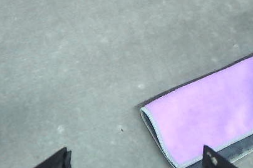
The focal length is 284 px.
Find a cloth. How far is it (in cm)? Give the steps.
Position in the image: (228, 111)
Edge pixels: (213, 71), (252, 150)
Size in pixels = √((252 − 213)² + (150 − 71)²) = 88 px
Physical size ≈ 12.6 cm
Depth = focal length × physical size / size in pixels = 284 × 12.6 / 88 = 40.7 cm
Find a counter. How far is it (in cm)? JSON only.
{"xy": [52, 32], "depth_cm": 41.4}
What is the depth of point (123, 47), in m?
0.427
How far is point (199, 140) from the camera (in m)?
0.391
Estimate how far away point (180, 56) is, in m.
0.439
